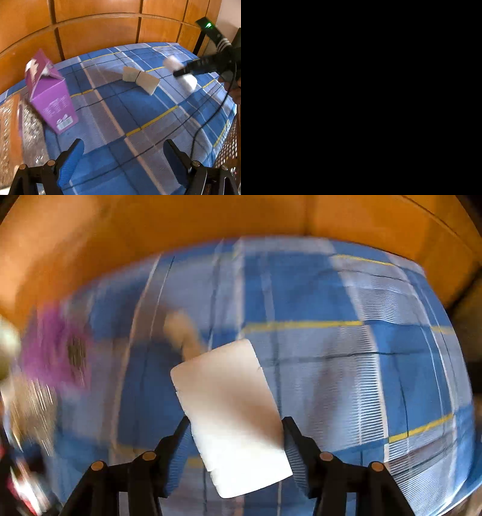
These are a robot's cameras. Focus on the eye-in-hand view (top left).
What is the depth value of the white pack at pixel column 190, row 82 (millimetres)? 227 millimetres
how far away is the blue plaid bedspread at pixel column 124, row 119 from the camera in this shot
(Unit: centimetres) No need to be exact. 24 centimetres
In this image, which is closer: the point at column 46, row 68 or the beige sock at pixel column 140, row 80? the point at column 46, row 68
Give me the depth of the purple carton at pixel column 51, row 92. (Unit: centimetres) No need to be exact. 14 centimetres
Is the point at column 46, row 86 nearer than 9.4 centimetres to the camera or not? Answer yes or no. no
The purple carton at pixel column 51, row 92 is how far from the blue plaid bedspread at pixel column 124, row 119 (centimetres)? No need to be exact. 16 centimetres
